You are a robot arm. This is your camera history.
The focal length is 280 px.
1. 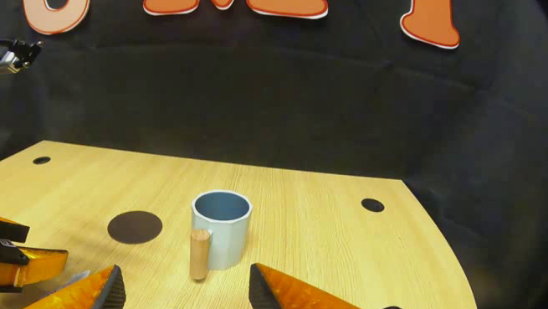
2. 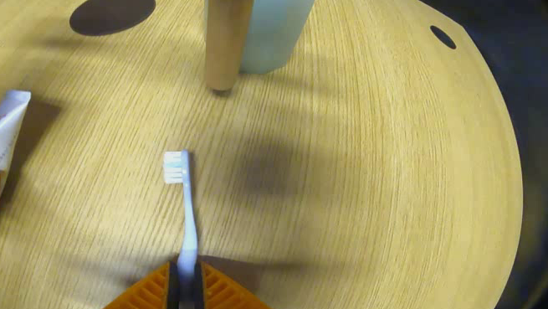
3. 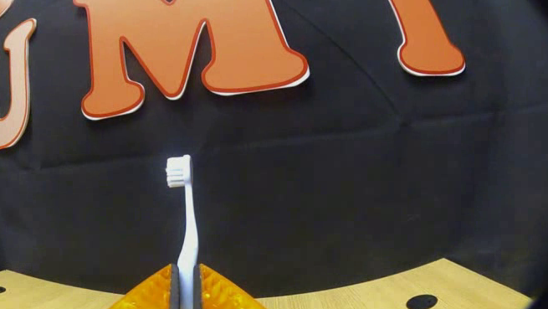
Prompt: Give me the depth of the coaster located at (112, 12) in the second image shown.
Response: Maybe 0.207 m.

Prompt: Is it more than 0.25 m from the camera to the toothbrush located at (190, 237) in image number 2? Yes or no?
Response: no

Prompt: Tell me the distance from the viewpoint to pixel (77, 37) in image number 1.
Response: It's 0.428 m away.

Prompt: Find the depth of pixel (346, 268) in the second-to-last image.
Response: The camera is 0.177 m from pixel (346, 268) in the second-to-last image.

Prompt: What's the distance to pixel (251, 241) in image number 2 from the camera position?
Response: The depth is 0.164 m.

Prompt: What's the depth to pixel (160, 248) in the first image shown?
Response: Close to 0.332 m.

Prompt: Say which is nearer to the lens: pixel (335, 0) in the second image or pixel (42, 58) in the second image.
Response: Pixel (42, 58) in the second image, I think.

